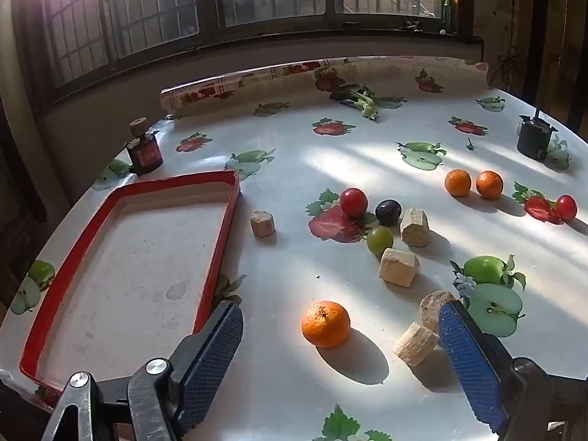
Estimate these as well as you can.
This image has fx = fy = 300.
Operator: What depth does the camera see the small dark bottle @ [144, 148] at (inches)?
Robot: roughly 16.5 inches
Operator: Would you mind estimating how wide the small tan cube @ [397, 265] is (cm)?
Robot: roughly 3.1 centimetres
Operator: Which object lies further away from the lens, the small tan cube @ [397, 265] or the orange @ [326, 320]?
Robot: the small tan cube
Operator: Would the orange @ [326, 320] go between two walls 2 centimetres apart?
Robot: no
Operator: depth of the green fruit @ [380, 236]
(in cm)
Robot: roughly 27.4 centimetres
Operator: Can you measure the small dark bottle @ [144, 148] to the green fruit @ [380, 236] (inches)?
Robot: roughly 16.4 inches
